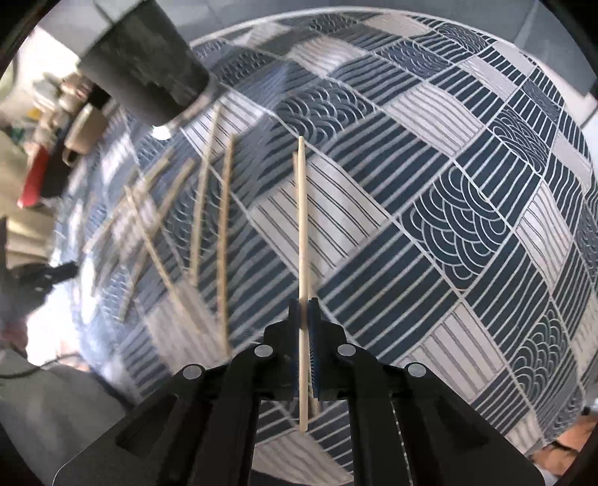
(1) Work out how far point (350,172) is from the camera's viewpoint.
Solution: 0.161 m
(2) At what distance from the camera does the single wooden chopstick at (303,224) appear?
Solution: 0.159 m
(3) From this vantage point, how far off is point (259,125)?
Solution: 0.191 m
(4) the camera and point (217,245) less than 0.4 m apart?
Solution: Yes
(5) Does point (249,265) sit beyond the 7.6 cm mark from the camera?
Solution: Yes
